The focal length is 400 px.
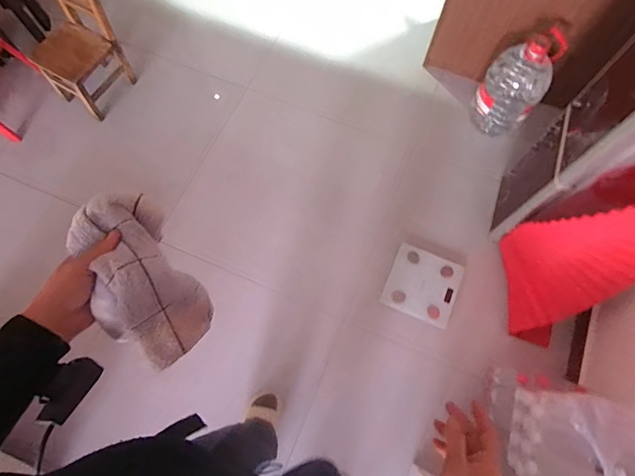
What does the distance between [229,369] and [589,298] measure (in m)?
1.282

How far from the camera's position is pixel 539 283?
1461 mm

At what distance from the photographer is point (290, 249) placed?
1.566 meters

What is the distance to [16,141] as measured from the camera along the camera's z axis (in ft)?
5.830

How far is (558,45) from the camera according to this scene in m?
1.475

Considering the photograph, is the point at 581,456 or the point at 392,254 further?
the point at 392,254

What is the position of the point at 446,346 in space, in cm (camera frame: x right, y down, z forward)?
(49.8, 42.1, 151.9)

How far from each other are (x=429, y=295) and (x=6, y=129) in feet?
6.360

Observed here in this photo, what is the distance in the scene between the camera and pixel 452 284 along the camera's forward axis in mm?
1510

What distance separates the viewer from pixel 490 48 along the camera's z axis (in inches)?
66.63

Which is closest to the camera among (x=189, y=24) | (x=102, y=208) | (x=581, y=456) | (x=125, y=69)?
(x=102, y=208)

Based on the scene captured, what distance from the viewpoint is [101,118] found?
6.157ft

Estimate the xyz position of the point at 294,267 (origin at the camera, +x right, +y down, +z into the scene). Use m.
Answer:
(-0.091, 0.117, 1.553)

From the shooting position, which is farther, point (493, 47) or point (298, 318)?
point (493, 47)

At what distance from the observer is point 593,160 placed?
3.386ft

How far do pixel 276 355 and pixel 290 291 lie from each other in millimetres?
243

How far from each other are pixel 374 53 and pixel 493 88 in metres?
0.662

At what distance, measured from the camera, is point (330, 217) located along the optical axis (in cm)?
161.6

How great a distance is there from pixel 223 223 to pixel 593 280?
1370 millimetres

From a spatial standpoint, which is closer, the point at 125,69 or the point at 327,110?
the point at 125,69

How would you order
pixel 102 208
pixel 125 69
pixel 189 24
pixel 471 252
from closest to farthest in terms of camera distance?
pixel 102 208 < pixel 471 252 < pixel 125 69 < pixel 189 24

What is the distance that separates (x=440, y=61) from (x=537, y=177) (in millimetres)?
809

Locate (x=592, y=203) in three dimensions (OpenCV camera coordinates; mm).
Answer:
(792, -100, 1124)
